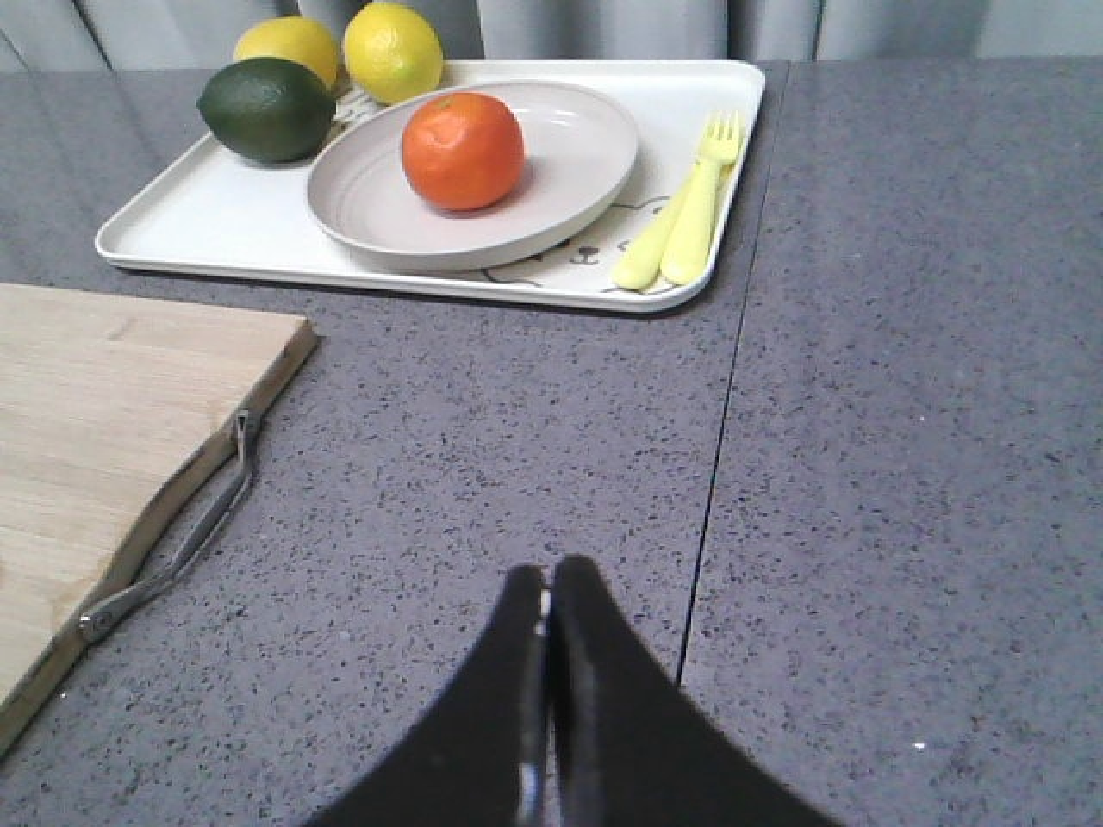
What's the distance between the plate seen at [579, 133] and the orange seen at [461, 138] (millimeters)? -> 123 mm
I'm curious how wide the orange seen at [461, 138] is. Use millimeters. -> 68 mm
